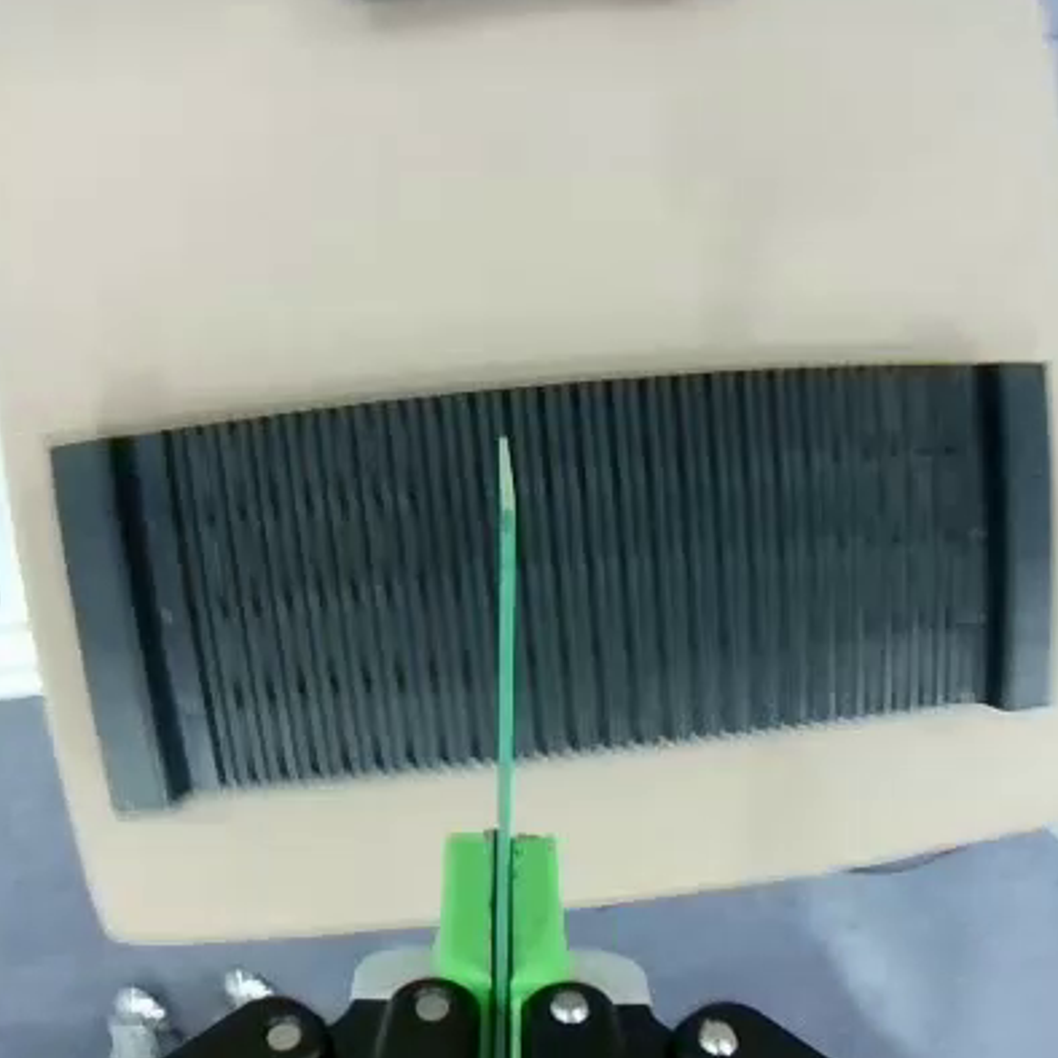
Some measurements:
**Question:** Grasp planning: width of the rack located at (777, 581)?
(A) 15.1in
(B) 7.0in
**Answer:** (B) 7.0in

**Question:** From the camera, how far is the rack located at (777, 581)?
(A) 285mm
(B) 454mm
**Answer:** (B) 454mm

